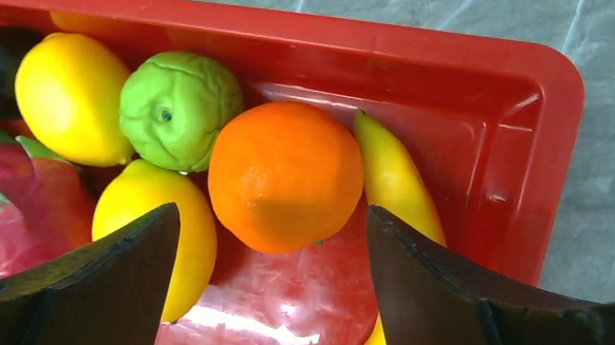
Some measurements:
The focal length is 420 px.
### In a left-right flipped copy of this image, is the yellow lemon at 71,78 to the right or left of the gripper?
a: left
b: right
b: right

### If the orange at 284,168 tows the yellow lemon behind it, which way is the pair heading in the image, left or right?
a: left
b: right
b: right

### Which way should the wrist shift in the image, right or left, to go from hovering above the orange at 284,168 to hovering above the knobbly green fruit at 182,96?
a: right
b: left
b: left

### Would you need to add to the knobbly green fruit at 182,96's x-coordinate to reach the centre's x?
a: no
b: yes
b: yes

